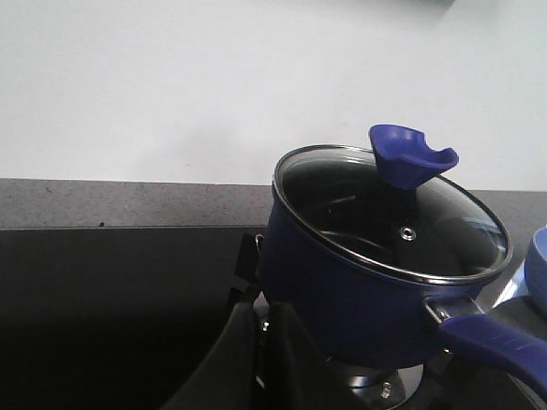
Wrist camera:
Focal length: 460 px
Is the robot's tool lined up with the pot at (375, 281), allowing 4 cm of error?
No.

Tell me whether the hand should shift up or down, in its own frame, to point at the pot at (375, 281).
Down.

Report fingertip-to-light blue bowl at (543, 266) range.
44.7 cm.

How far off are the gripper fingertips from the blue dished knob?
19.7 cm.

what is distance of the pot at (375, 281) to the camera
26.8 cm.

